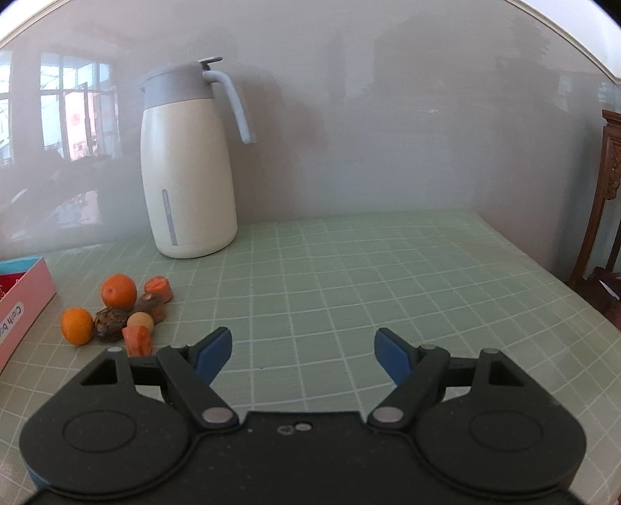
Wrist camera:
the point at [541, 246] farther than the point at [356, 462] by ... 0.561 m
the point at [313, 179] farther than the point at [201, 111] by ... 0.167 m
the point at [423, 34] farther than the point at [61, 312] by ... 0.094 m
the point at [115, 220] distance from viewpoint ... 0.455 m
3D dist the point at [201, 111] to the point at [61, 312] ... 0.307 m
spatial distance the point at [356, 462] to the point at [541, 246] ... 0.862 m
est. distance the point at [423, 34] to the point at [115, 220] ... 0.658 m
